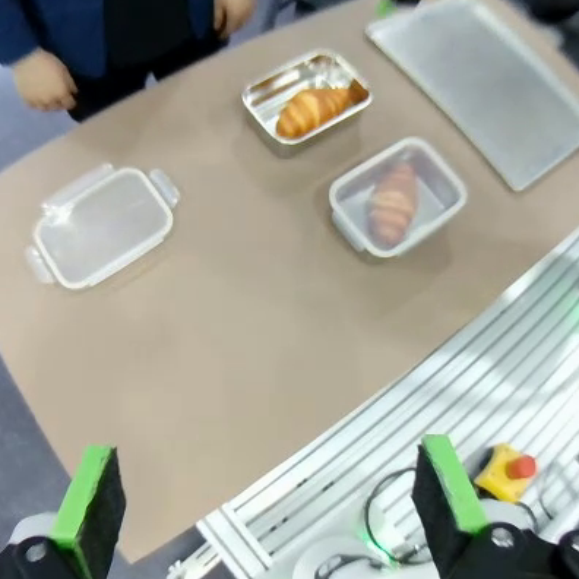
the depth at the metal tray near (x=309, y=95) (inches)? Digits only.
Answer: 30.4
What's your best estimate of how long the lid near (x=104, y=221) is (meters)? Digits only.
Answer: 0.226
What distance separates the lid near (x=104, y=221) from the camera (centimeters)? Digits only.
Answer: 73.2
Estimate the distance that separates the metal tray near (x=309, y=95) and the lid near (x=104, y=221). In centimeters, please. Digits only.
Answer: 36.2
